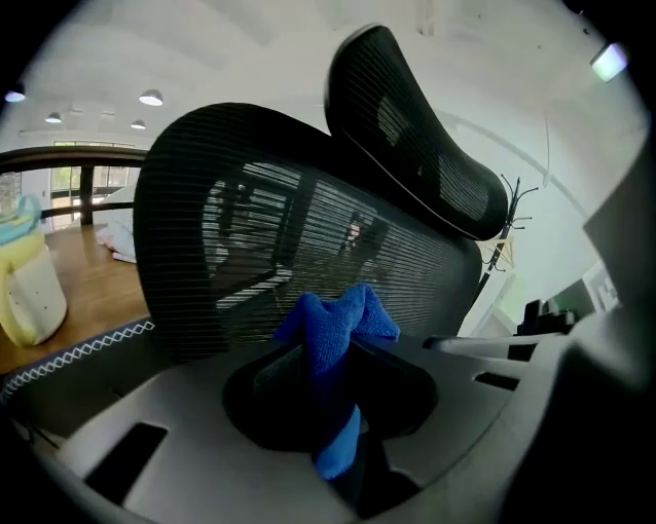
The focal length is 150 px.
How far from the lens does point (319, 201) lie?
0.113 m

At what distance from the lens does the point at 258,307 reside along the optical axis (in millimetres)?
112

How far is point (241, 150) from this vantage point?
78 mm

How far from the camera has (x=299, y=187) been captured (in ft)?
0.338

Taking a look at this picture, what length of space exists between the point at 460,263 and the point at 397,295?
19.4 cm

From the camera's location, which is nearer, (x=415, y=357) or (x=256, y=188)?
(x=415, y=357)

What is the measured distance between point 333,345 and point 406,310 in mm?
179

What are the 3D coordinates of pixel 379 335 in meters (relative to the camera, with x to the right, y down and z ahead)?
(0.034, 0.049, 0.095)

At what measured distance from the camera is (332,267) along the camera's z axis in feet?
0.446

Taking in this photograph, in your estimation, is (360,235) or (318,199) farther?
(360,235)

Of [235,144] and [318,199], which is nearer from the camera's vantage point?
[235,144]

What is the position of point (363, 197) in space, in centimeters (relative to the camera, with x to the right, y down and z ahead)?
(3.1, -5.7, 12.9)

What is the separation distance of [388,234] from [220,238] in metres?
0.149

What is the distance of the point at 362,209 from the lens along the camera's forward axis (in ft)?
0.436

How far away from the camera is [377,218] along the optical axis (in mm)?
143

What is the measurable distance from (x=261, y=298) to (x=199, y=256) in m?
0.053

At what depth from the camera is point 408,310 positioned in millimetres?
216

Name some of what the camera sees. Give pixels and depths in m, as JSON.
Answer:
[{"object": "blue cloth", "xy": [333, 323], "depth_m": 0.083}]
